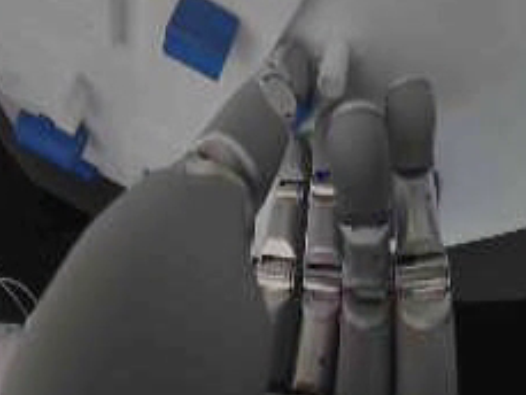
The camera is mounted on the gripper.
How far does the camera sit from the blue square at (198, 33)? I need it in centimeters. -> It's about 9.1 cm away.
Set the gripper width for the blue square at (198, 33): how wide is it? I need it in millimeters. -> Somewhere near 21 mm.
